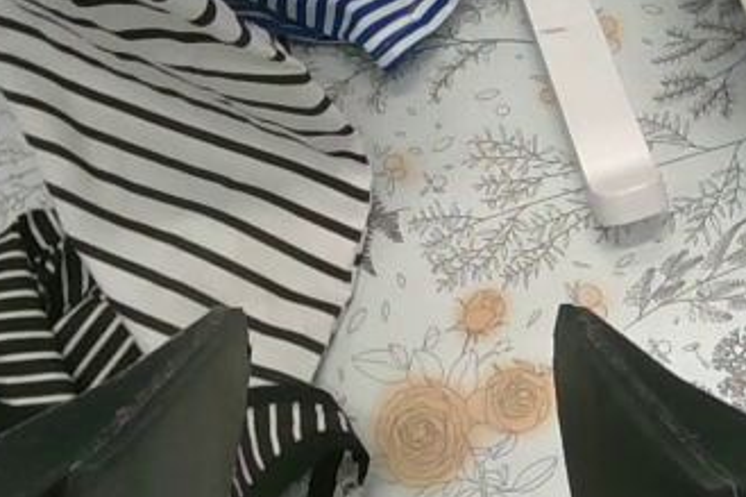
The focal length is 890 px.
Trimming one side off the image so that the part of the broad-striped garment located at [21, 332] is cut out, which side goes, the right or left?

left

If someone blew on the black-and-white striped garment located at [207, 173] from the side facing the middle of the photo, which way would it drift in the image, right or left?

left

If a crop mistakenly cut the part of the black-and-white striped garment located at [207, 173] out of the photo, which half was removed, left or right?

left

